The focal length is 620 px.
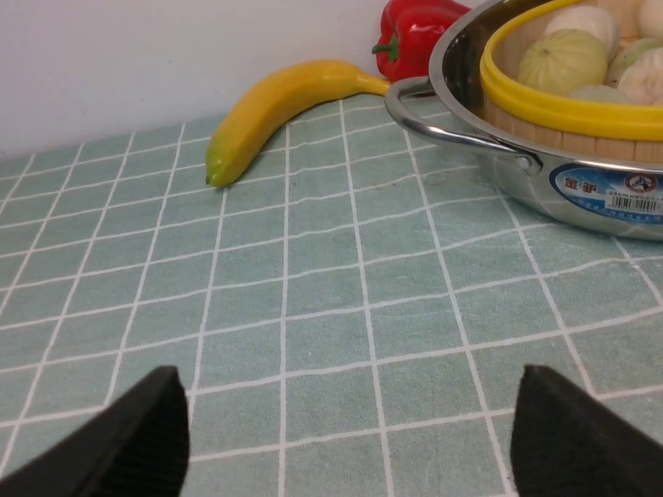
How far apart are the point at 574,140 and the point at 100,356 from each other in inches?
10.72

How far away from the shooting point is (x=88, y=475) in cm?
7.9

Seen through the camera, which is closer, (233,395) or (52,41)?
(233,395)

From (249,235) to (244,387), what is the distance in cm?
12.6

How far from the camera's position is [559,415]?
0.097 metres

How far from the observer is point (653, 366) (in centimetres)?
27.0

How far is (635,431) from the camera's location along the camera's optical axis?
90mm

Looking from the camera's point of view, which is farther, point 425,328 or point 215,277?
point 215,277

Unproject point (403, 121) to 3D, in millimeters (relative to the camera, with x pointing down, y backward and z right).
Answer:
(-67, -329, 38)

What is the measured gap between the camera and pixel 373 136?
0.470 metres

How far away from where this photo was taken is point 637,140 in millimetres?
285

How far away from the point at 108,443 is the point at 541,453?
0.069m

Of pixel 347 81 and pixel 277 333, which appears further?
pixel 347 81

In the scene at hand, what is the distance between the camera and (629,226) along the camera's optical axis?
0.310 m

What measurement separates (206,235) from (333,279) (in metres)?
0.106

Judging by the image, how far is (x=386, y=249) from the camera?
14.45 inches

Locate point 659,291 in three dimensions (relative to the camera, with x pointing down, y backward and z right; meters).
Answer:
(0.021, -0.301, 0.158)

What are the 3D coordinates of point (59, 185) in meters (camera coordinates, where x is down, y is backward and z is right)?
(-0.051, -0.508, -0.220)

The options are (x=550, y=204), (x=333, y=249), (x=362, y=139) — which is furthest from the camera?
(x=362, y=139)

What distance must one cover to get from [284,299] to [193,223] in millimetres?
112

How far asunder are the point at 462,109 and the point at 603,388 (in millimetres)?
157

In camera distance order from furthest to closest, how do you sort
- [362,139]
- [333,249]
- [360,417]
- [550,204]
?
[362,139] → [333,249] → [550,204] → [360,417]

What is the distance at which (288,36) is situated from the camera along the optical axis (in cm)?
52.5
